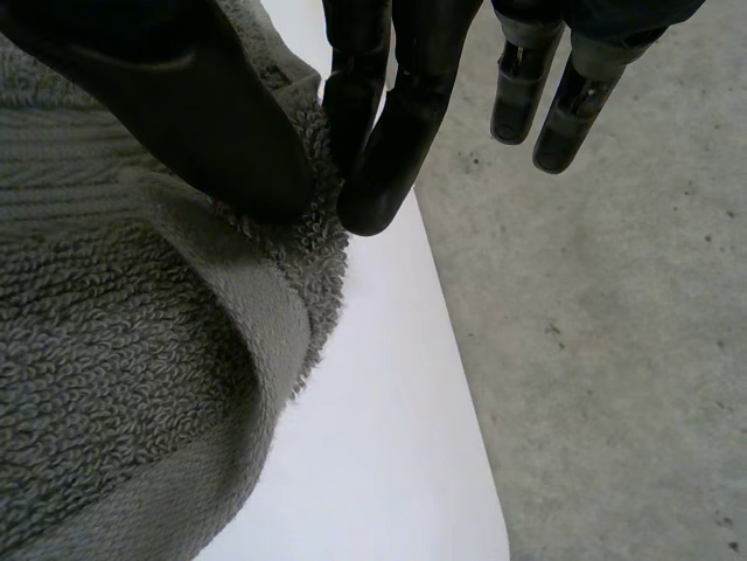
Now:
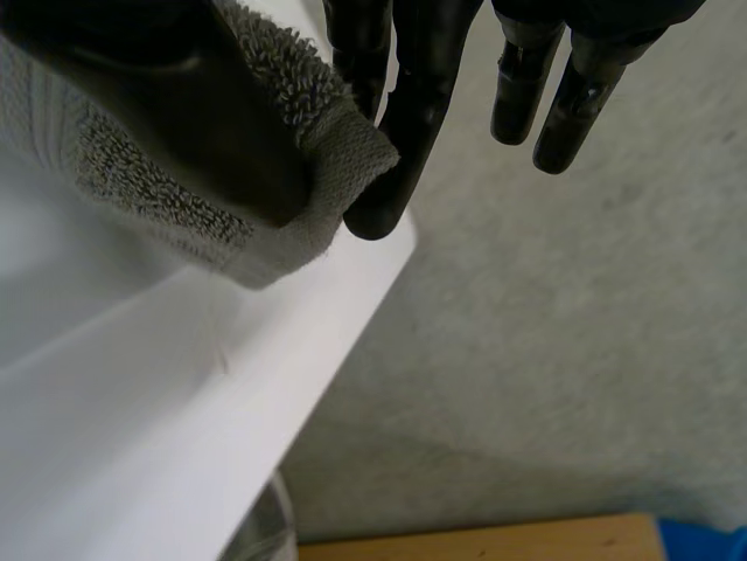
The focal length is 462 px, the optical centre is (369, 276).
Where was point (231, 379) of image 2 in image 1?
out of view
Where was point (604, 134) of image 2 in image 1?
out of view
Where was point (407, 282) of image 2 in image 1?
out of view
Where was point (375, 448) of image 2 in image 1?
out of view
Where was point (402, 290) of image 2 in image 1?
out of view
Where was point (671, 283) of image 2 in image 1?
out of view
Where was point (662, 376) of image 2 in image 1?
out of view
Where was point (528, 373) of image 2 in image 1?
out of view
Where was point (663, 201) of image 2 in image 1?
out of view
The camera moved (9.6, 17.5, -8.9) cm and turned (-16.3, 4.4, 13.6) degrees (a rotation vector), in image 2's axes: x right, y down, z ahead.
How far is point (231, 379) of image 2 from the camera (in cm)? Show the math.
Match in image 1: out of view, so can't triangulate
Depth ≈ 28.4 cm
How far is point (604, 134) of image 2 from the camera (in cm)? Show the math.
Match in image 1: out of view, so can't triangulate
Depth ≈ 55.9 cm
